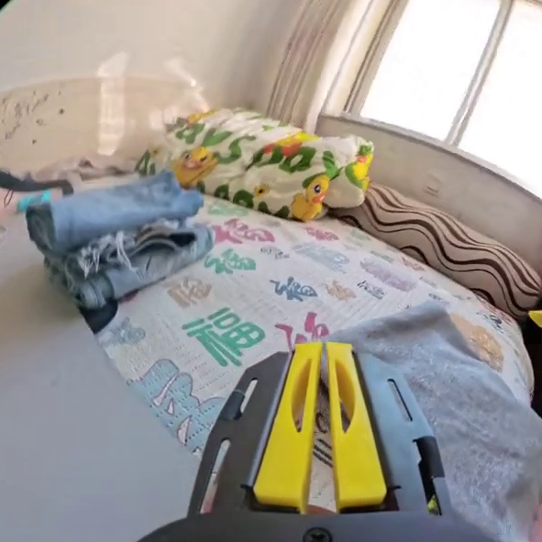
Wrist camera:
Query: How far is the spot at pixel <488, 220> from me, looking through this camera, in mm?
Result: About 1146 mm from the camera.
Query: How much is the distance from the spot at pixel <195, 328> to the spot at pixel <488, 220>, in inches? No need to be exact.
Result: 63 in or so.
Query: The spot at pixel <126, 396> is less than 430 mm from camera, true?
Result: yes
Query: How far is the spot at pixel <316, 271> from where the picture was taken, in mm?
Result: About 670 mm.
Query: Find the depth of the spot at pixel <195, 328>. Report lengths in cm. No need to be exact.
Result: It's roughly 41 cm from the lens.
